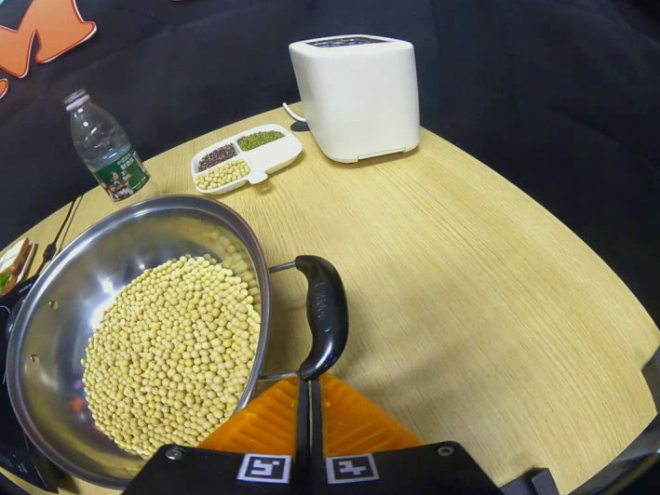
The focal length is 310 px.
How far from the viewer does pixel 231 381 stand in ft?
0.56

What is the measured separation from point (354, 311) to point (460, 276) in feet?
0.28

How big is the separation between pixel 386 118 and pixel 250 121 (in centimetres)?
33.9

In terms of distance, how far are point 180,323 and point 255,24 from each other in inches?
25.10

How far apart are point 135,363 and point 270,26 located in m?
0.69

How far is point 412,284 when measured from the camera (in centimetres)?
21.5

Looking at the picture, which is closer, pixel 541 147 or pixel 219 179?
pixel 219 179

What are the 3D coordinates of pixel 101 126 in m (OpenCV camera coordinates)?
(-0.247, -0.153, 0.227)

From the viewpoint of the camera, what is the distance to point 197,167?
1.306 ft

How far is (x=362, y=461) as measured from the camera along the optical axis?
6.2cm

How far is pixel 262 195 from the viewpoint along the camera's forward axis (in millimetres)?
326

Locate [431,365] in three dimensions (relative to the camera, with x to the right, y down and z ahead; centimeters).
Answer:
(6.6, 8.4, 16.8)

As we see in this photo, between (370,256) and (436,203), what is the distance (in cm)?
9.3

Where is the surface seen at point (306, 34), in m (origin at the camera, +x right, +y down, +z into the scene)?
(-0.038, -0.524, 0.488)

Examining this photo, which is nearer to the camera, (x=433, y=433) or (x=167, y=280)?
(x=433, y=433)

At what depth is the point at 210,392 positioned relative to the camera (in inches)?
6.55

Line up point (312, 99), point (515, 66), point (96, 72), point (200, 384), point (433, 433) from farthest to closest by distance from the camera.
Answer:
1. point (515, 66)
2. point (96, 72)
3. point (312, 99)
4. point (200, 384)
5. point (433, 433)

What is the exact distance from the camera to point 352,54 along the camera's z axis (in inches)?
8.95

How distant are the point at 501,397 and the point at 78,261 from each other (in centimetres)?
37.9

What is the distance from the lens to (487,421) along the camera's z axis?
0.427 feet

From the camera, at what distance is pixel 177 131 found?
54.2 cm

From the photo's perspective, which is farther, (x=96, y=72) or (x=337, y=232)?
(x=96, y=72)

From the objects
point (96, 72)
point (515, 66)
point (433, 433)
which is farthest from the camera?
point (515, 66)
